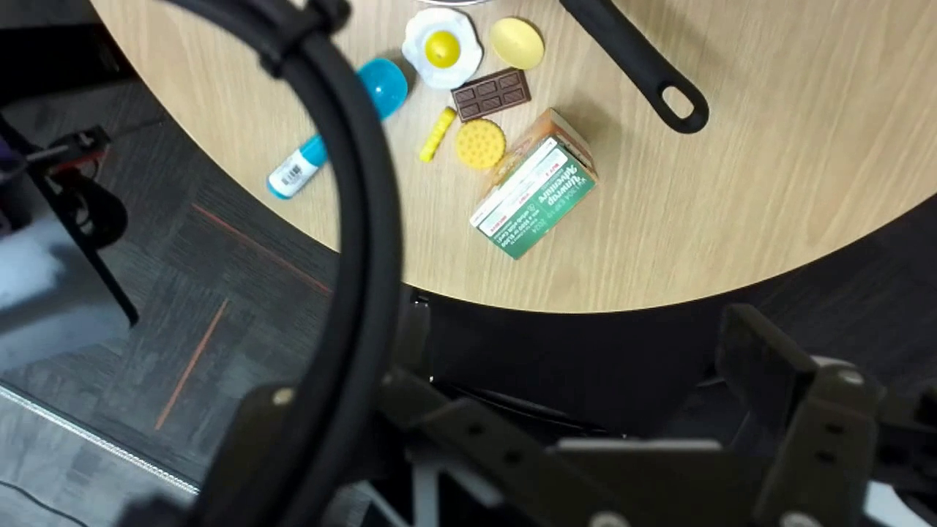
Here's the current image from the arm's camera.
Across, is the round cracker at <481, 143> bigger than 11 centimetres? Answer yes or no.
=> No
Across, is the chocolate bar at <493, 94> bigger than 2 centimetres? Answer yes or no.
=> Yes
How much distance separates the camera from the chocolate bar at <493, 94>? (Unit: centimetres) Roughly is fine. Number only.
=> 48
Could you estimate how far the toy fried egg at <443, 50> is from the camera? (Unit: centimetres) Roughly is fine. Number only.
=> 47
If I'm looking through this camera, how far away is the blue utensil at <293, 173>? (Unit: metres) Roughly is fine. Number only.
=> 0.51
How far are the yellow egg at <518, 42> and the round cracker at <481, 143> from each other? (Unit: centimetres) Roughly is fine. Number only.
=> 9
